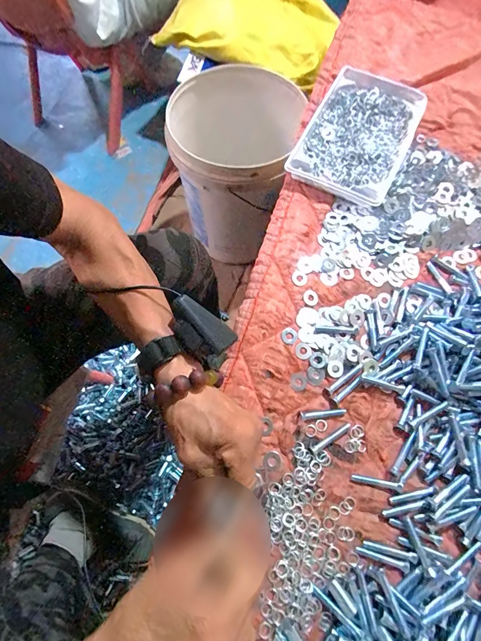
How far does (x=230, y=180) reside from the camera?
66.8cm

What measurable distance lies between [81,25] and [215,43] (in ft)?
1.021

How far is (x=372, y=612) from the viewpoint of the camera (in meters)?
0.320

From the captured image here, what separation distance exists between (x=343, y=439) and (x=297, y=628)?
0.199m

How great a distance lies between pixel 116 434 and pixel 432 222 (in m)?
0.737

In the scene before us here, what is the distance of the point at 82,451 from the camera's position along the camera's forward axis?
71.2cm

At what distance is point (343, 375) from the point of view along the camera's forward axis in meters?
0.414

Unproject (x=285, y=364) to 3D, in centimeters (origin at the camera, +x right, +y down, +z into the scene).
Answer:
(5.8, 5.7, 41.7)

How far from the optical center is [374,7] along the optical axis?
59.4cm

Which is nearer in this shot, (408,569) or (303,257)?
(408,569)

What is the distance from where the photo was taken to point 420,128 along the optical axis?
53.7cm

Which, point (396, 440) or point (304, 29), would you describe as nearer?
point (396, 440)

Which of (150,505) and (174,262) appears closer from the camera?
(174,262)

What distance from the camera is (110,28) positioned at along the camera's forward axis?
2.700 ft

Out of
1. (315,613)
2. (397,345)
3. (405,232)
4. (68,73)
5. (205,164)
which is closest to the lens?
(315,613)

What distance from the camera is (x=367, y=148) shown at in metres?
0.526

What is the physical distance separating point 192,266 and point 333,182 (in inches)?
10.04

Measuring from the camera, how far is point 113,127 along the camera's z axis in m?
1.060

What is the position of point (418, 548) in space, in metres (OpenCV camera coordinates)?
(0.193, 0.249, 0.342)

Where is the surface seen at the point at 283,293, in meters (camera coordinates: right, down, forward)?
(0.059, -0.036, 0.450)

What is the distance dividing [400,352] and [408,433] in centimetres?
10.0

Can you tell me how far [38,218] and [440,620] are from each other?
1.879ft

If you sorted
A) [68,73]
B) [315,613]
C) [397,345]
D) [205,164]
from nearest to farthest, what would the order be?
[315,613] < [397,345] < [205,164] < [68,73]
